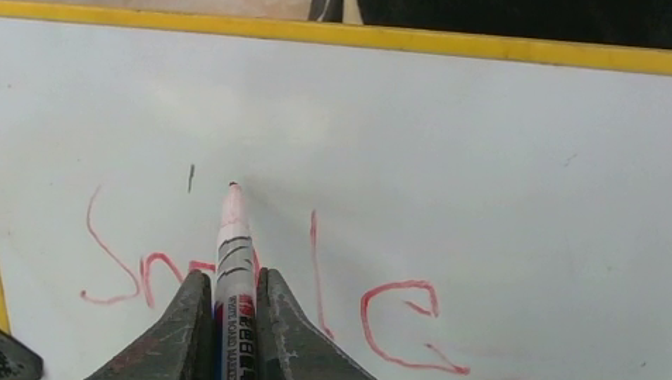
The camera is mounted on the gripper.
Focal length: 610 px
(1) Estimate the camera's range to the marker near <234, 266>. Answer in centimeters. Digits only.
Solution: 14
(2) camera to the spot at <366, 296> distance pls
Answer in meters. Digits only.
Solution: 0.21
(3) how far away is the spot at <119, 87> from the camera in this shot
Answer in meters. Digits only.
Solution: 0.21
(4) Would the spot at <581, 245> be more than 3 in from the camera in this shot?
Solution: yes
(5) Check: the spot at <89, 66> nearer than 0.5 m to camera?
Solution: yes
